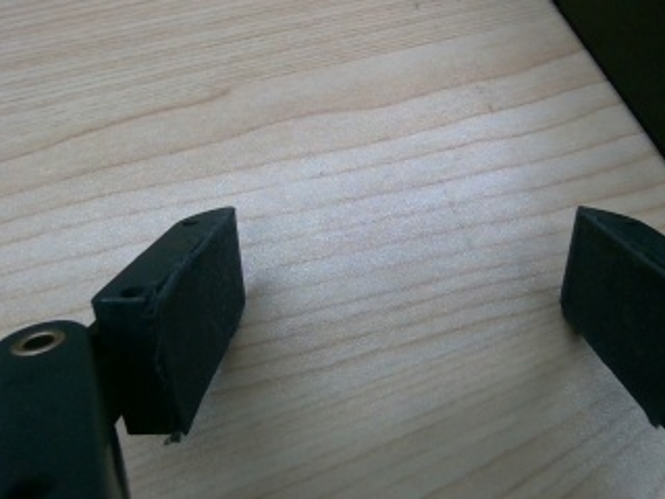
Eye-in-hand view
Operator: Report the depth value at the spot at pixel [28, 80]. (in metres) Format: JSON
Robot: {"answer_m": 0.138}
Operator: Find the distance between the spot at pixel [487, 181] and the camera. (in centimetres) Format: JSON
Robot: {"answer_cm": 11.3}
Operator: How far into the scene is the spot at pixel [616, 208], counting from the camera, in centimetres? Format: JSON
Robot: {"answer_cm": 10.7}
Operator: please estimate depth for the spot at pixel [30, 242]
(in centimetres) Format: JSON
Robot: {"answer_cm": 11.5}
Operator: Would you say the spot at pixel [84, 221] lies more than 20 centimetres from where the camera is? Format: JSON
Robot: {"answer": false}
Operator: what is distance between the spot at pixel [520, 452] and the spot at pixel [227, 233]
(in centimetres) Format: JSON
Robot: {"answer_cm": 7.1}
